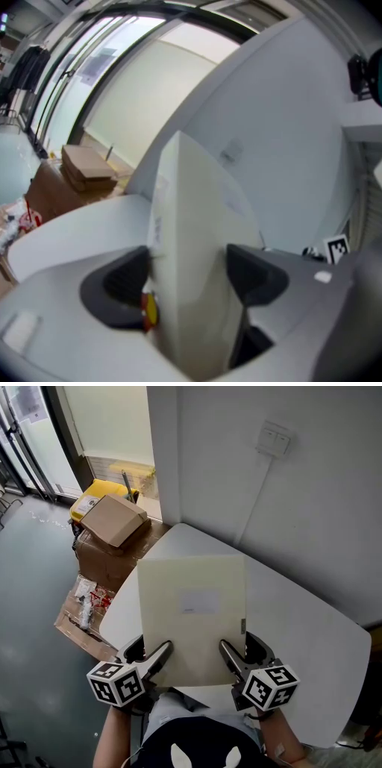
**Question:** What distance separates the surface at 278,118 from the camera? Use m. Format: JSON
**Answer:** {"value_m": 0.52}

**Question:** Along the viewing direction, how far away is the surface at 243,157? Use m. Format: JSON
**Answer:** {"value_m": 0.58}

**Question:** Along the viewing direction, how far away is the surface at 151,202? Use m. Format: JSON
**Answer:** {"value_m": 0.62}

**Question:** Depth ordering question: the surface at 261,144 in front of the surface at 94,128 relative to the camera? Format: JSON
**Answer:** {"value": true}

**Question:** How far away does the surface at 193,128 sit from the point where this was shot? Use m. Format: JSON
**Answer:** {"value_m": 0.54}

